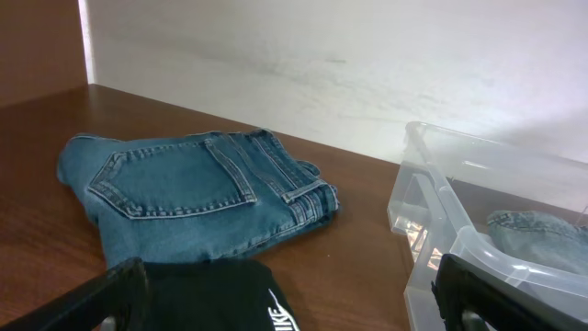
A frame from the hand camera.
(1) Identify the one closer to the camera: point (83, 110) or point (559, 295).
Solution: point (559, 295)
(2) Along the viewing direction, how far away is point (356, 175)?
Solution: 0.542m
(3) Find which of point (344, 298) and point (198, 110) lies farther from the camera.
Solution: point (198, 110)
